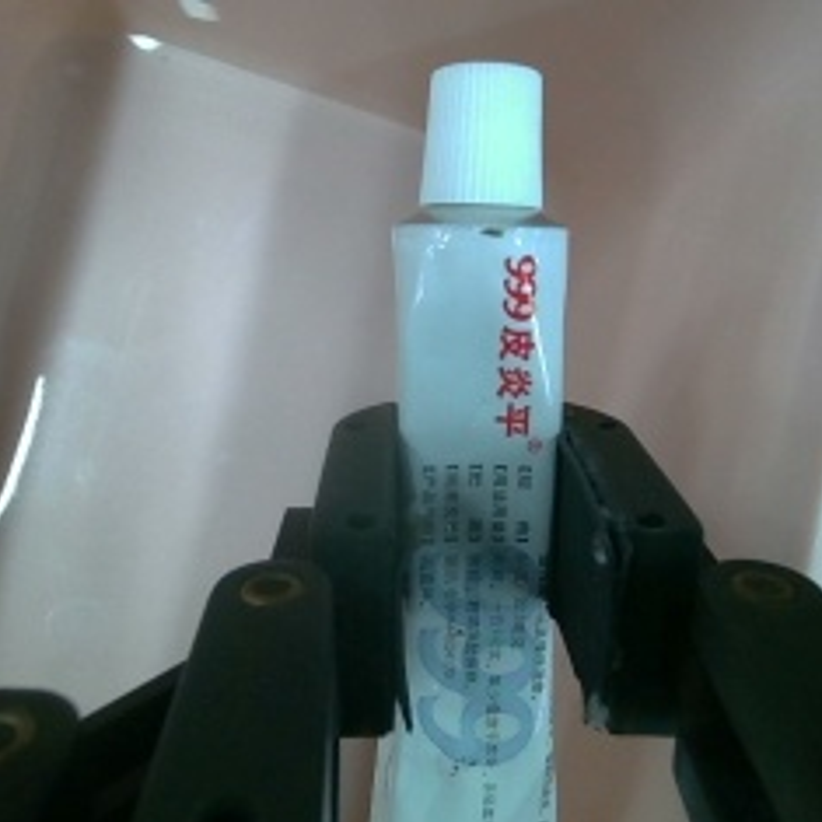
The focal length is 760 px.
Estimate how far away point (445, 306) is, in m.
0.09
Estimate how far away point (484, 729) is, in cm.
9.6
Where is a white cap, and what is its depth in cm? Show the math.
Pixel: (480, 155)
Edges: (480, 64), (480, 204)
Span in pixels = 204 − 64 = 140 px
Real span ≈ 1.6 cm
Depth = focal length × real span / span in pixels = 760 × 1.6 / 140 = 8.7 cm
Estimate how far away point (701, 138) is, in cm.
15.0
